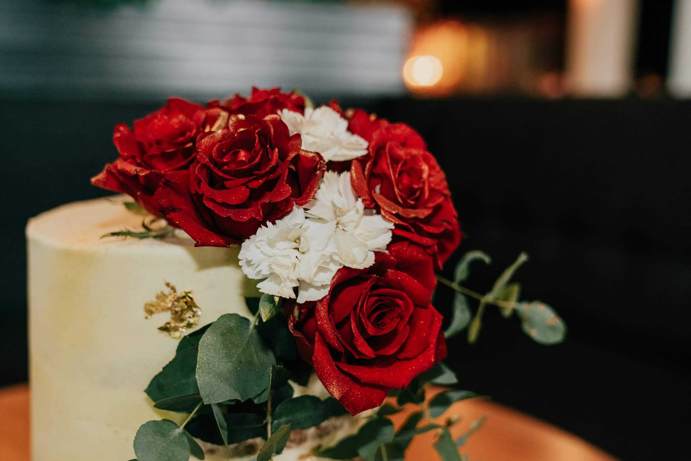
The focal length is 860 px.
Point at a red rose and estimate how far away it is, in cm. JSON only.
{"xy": [372, 327], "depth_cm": 34.6}
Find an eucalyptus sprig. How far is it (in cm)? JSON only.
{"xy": [501, 298], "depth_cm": 44.5}
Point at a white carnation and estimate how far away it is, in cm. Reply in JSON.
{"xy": [316, 242], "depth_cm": 35.0}
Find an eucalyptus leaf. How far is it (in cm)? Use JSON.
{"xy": [233, 361], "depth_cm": 34.9}
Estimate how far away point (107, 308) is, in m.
0.380
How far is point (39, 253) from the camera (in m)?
0.402
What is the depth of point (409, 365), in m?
0.355
